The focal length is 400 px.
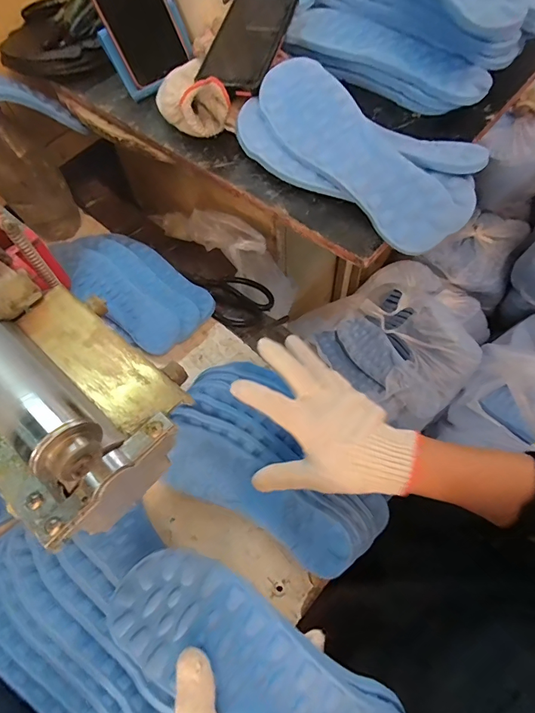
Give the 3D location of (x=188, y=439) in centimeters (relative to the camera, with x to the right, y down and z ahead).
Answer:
(-7.8, 8.2, 39.7)

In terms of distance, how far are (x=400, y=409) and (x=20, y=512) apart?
0.61m

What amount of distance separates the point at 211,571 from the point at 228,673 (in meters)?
0.06

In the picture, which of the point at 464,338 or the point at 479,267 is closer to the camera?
the point at 464,338

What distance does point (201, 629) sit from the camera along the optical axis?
0.27 m

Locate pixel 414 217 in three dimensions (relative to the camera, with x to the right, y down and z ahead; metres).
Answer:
(0.129, -0.122, 0.350)

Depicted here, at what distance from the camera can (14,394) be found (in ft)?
0.73

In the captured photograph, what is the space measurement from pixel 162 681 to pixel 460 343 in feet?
2.40

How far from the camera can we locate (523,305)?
3.491 ft

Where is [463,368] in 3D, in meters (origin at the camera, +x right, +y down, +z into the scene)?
(0.372, 0.023, 0.760)

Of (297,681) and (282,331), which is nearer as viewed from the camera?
(297,681)

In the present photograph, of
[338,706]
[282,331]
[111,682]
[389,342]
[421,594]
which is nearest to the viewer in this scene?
[338,706]

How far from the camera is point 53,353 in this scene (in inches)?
11.57

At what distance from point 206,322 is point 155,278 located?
9.6 cm

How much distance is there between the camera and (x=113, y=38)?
0.43 metres

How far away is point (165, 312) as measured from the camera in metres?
0.52

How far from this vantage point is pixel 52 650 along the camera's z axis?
1.114ft

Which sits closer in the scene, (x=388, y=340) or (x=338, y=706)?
(x=338, y=706)

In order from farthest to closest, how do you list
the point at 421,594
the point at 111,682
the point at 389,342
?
the point at 389,342 > the point at 421,594 > the point at 111,682

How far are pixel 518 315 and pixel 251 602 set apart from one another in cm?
110.4

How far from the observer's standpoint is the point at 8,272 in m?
0.31

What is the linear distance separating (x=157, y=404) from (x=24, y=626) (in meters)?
0.26

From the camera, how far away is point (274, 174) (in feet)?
1.31
